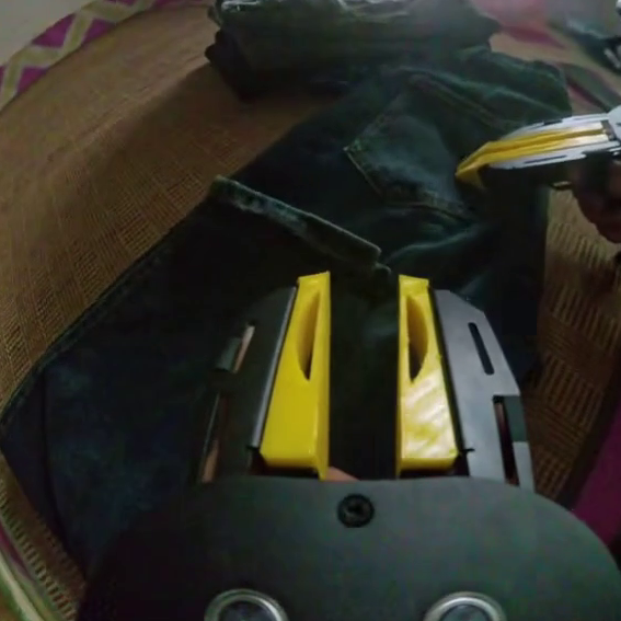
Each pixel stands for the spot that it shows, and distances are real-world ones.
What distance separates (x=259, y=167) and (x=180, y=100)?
439 millimetres

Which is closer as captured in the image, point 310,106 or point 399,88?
point 399,88

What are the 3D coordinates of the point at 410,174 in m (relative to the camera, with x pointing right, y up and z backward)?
(0.105, 0.146, -0.300)

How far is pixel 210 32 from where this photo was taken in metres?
0.76

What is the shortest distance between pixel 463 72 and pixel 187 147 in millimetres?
483

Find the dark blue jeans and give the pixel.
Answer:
[142,331]

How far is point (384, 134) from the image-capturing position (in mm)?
330

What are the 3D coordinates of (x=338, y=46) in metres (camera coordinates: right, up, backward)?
(0.030, 0.456, -0.415)

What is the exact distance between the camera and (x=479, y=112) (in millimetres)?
310

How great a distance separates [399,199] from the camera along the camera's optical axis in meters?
0.29

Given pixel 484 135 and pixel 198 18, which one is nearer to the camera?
pixel 484 135

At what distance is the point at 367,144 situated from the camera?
0.33m

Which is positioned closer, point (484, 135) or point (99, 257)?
point (484, 135)

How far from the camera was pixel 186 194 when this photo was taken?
1.440 feet

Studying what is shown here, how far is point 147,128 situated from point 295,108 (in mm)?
328

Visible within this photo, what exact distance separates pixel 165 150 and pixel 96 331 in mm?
369

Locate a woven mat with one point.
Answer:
[88, 112]

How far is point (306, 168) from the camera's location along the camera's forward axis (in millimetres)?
333

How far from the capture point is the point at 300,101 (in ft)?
1.61
